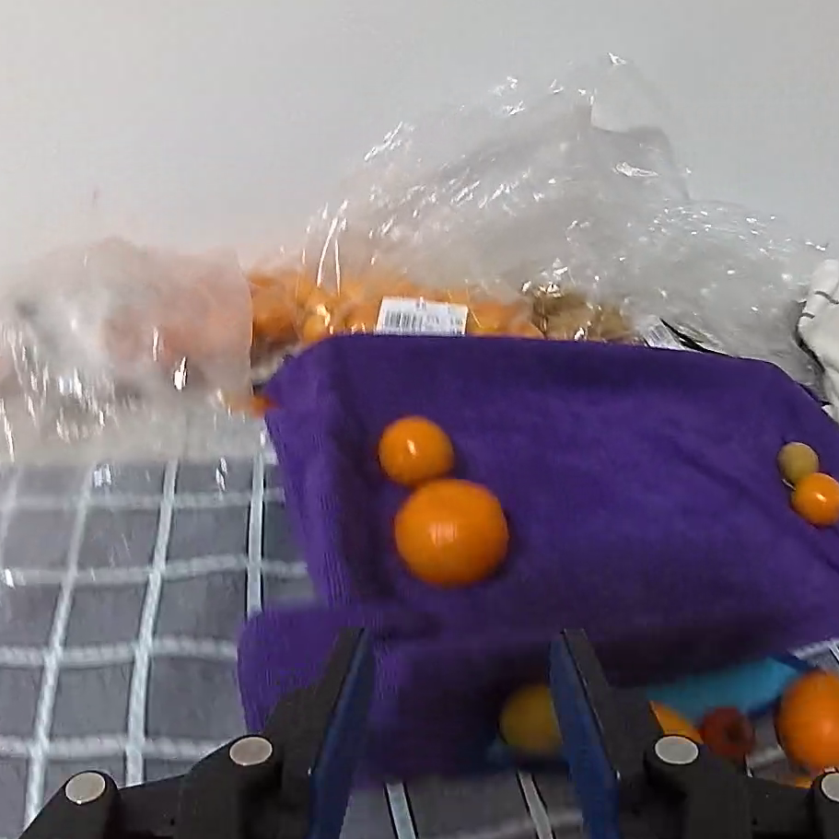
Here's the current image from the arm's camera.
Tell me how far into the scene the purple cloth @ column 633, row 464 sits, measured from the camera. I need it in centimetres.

30.5 cm

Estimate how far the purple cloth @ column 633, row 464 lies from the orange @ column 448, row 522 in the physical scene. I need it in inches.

5.6 in

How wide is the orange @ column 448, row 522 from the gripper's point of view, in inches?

1.7 in

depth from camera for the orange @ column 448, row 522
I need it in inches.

8.1 in

